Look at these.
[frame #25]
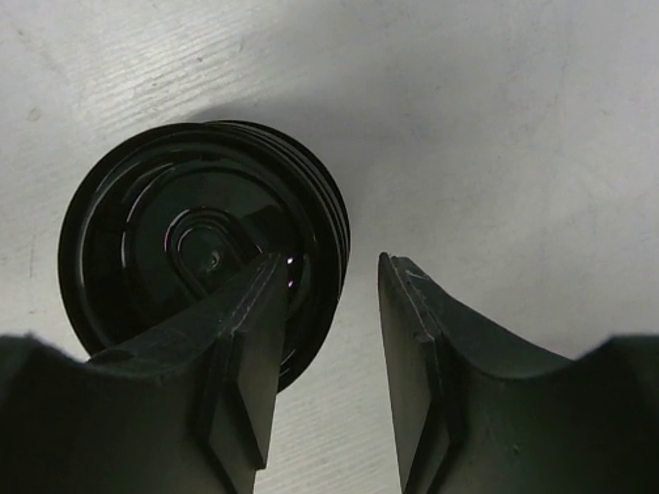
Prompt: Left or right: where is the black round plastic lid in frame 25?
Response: left

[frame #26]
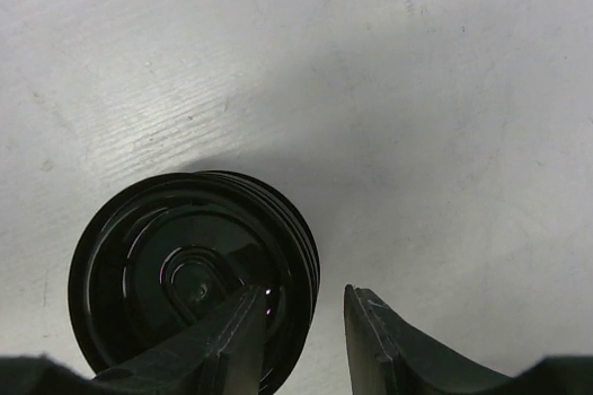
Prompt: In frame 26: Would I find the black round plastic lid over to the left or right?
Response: left

